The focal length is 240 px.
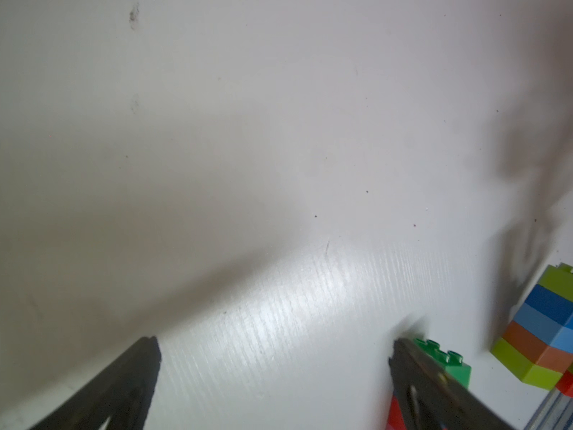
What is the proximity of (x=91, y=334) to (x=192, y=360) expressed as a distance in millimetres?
47

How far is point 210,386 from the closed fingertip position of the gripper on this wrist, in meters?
0.058

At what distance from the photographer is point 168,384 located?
0.116 m

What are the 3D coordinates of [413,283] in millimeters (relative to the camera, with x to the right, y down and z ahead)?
(97, 49, 190)

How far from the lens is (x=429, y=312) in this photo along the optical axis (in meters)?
0.201

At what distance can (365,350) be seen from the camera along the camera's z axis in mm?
172

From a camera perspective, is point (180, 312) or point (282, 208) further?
point (282, 208)

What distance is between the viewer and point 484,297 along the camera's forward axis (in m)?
0.237

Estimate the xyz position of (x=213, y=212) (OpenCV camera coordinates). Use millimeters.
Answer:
(-38, -1, 120)

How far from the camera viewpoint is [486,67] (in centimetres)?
22.0

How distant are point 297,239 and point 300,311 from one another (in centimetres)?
4.2

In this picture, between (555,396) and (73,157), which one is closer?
(73,157)

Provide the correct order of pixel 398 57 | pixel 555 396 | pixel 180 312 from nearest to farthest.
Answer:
pixel 180 312 < pixel 398 57 < pixel 555 396

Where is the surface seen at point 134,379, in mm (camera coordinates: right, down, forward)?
(-51, 51, 78)

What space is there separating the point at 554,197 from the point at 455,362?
25.7 cm

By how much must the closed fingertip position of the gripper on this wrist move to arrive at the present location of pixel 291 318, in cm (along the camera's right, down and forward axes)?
(0.7, 0.8, 4.9)

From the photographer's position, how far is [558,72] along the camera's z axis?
0.283 metres

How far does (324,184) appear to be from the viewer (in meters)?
0.149

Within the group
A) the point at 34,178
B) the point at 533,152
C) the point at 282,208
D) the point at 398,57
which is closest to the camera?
the point at 34,178

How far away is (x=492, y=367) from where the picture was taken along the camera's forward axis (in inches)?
9.91

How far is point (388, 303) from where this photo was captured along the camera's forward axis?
179mm

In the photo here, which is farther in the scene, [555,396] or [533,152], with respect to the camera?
[555,396]

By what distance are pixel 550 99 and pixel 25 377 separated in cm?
47.1

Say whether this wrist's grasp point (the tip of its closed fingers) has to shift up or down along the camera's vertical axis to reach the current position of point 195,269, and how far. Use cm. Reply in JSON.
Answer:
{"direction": "up", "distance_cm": 2.4}

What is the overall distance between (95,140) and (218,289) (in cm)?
8.5

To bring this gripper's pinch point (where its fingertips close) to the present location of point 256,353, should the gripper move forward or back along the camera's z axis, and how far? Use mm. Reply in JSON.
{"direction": "forward", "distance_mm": 41}

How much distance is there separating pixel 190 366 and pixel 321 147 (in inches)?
5.25
